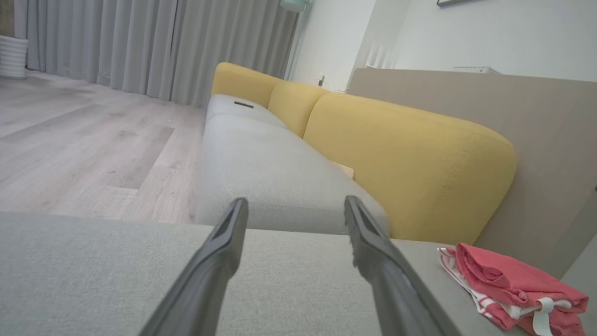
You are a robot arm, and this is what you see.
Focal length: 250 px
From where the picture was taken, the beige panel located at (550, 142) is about 0.733 m away.
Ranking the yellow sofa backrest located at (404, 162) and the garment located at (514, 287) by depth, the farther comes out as the yellow sofa backrest.
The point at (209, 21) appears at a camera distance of 3.173 m.
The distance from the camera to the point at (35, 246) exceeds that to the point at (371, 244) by 0.174 m.
